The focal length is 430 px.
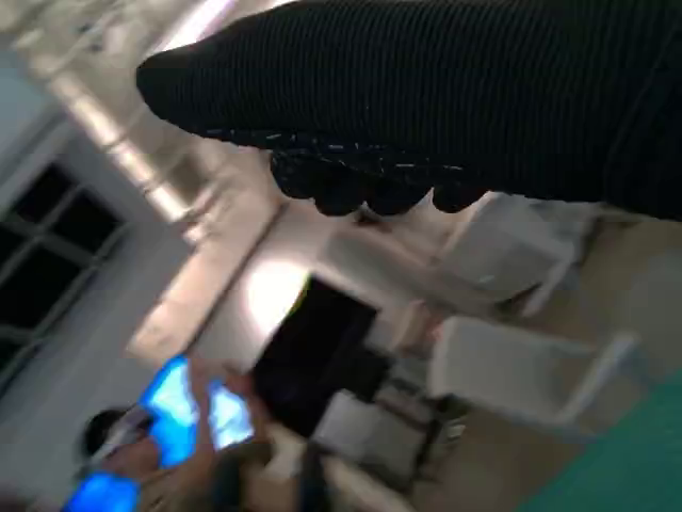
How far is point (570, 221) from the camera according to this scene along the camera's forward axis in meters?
3.466

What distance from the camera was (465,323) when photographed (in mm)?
1256

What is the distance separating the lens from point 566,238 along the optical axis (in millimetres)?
3456

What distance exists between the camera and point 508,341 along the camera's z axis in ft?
3.895

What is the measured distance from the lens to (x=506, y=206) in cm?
357.7
